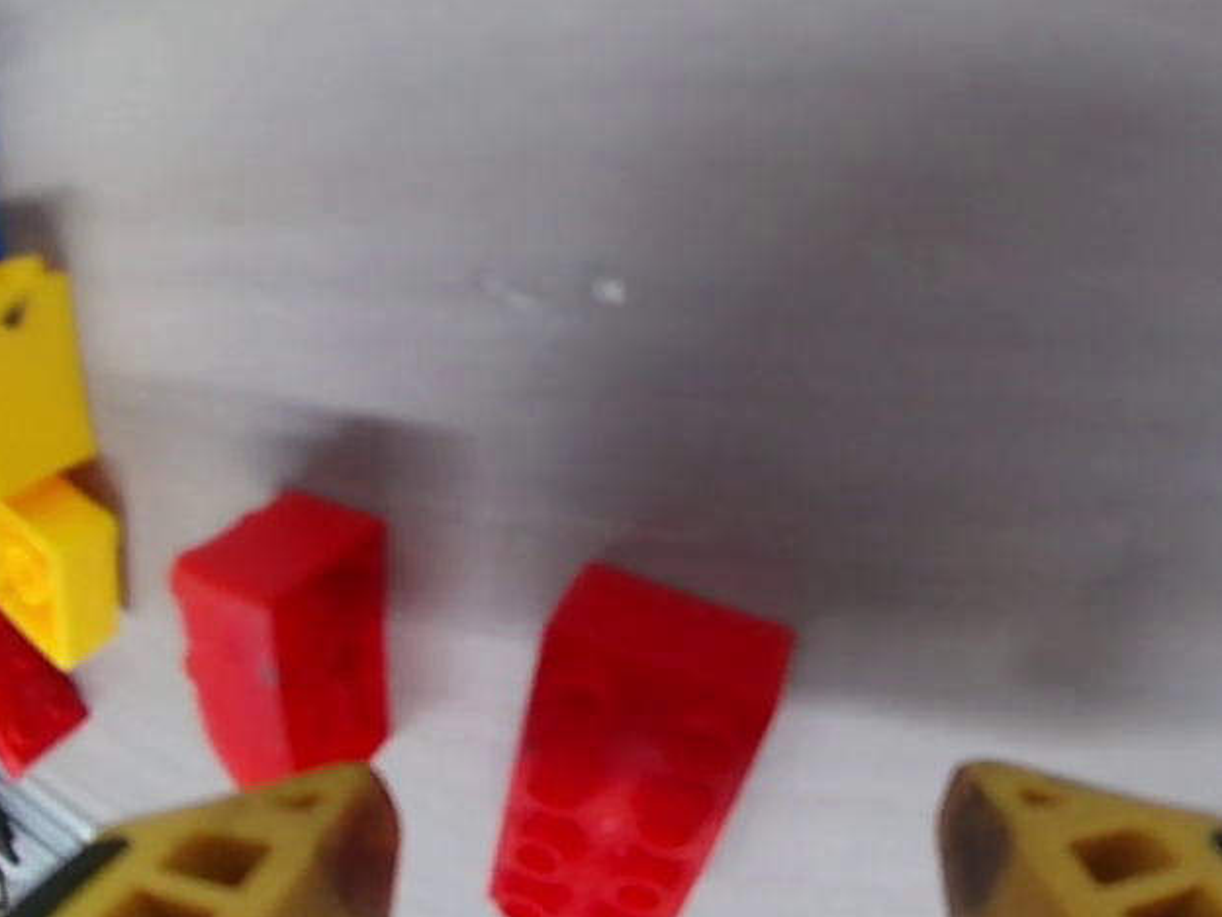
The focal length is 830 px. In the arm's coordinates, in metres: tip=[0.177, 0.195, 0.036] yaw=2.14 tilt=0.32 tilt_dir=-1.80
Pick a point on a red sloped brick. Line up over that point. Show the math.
Red sloped brick: pixel (635, 757)
Going straight down, the gripper lands at: (709, 780)
Error right in the image ≈ -0.010 m
Error up in the image ≈ 0.001 m
Image right, in the arm's axes = (cos(yaw), sin(yaw)) = (cos(2.14), sin(2.14)) = (-0.539, 0.842)
Image up, in the arm's axes = (-sin(yaw), cos(yaw)) = (-0.842, -0.539)
Move = error right × image right + error up × image up = -0.010 × (-0.539, 0.842) + 0.001 × (-0.842, -0.539) = (0.005, -0.009) m
Target = tip + move = (0.177, 0.195) + (0.005, -0.009) = (0.182, 0.186) m
Distance to move = √(0.005² + (-0.009)²) = 0.010 m
Lined up before the move (within 0.02 m)? 0.010 < 0.02, so yes
